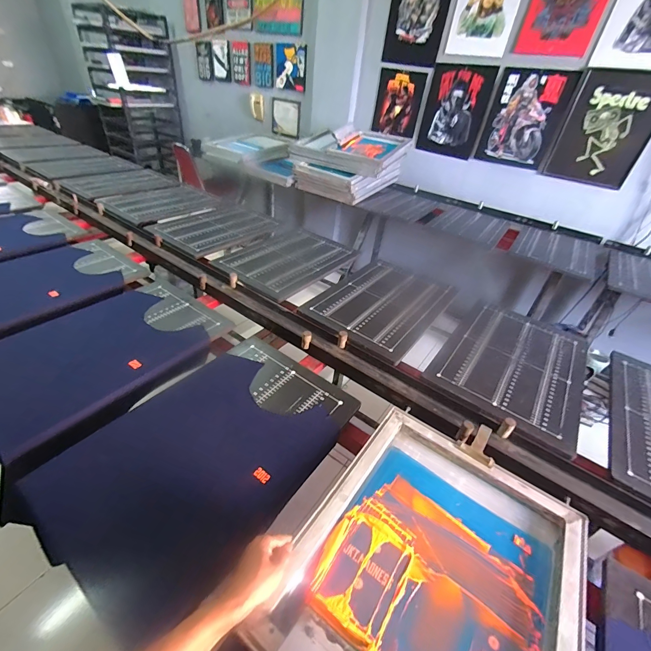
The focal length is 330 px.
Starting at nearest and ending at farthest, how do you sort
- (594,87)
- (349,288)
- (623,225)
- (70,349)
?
(70,349)
(349,288)
(594,87)
(623,225)

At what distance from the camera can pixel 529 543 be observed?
597 mm

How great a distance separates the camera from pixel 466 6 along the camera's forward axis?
173.3 centimetres

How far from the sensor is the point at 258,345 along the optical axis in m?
0.967

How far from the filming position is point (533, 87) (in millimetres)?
1740

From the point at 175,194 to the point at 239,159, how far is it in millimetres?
761

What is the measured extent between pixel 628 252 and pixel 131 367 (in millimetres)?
2393

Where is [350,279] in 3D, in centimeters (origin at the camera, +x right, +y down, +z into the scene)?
(10.2, -18.4, 131.7)

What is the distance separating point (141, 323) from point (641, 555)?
5.869 feet

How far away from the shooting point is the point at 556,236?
1891 millimetres

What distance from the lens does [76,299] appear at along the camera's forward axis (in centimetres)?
105.4

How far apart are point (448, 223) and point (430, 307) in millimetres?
893

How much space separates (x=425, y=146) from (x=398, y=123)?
0.236 meters

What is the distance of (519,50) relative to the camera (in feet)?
5.631

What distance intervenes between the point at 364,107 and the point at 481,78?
2.537 ft

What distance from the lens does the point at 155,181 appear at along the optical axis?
79.99 inches

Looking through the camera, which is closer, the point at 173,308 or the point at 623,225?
the point at 173,308

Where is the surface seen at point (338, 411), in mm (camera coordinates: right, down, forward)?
(32, 212, 808)

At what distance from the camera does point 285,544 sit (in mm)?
532

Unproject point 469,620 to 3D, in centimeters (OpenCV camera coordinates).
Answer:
(21.9, 44.7, 49.7)

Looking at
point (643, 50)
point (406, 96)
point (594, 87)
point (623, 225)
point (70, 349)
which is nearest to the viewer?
point (70, 349)

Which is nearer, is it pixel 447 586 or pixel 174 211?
pixel 447 586

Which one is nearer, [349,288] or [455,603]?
[455,603]
